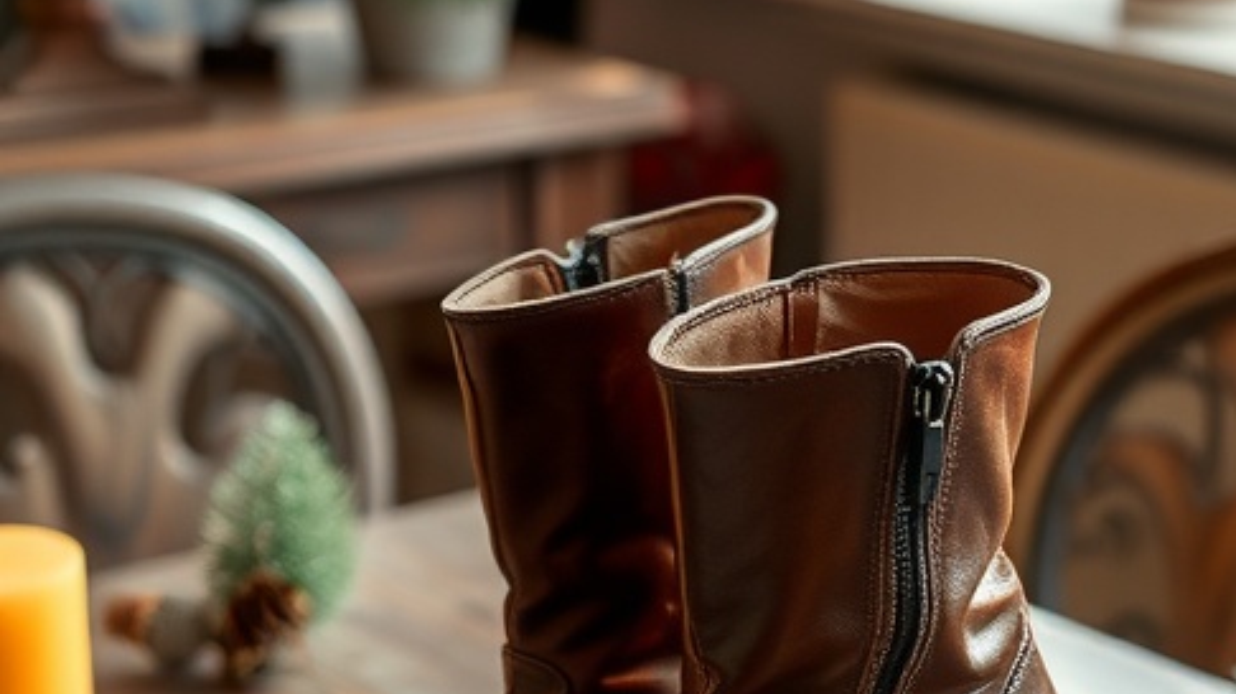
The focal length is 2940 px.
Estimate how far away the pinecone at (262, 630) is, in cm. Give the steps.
Edges: (305, 593), (224, 680)
Physical size ≈ 5.8 cm
Size in the image = sqrt((305 - 224)^2 + (680 - 593)^2) = 119 px
Depth = focal length * physical size / size in the image = 2940 * 5.8 / 119 = 143.3 cm
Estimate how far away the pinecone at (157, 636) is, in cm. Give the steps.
Edges: (105, 630), (213, 630)
Physical size ≈ 5.3 cm
Size in the image = 213 - 105 = 108 px
Depth = focal length * physical size / size in the image = 2940 * 5.3 / 108 = 144.3 cm
